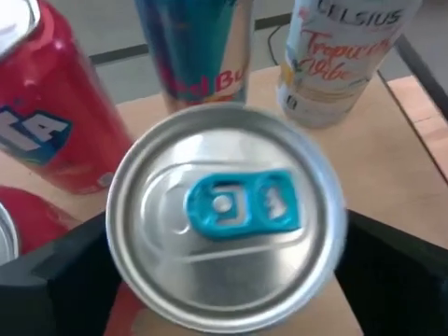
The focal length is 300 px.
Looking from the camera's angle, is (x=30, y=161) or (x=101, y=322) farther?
(x=30, y=161)

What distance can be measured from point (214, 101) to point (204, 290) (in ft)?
0.36

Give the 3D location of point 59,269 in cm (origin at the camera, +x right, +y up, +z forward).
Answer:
(-3.4, -2.1, 5.9)

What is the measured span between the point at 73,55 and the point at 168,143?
77mm

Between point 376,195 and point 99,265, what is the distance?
19.1cm

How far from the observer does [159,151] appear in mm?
83

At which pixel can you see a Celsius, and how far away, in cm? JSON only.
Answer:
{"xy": [336, 56], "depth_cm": 16.3}

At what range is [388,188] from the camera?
21.4 cm

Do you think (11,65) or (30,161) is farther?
(30,161)

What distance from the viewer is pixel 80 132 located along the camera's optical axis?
14.7 cm

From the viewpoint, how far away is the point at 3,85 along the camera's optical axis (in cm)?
10.7

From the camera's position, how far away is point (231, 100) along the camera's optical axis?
16.7cm

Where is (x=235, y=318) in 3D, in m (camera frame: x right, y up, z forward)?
(0.003, -0.034, 0.069)

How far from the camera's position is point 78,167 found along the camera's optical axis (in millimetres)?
166

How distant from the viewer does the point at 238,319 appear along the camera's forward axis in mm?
68

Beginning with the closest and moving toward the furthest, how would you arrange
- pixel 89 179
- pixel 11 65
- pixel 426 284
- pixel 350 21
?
pixel 426 284 < pixel 11 65 < pixel 350 21 < pixel 89 179

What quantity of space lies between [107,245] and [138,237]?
0.01 metres

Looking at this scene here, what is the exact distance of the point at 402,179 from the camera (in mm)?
216

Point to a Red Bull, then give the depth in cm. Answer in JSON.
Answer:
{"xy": [191, 56], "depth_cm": 13.1}
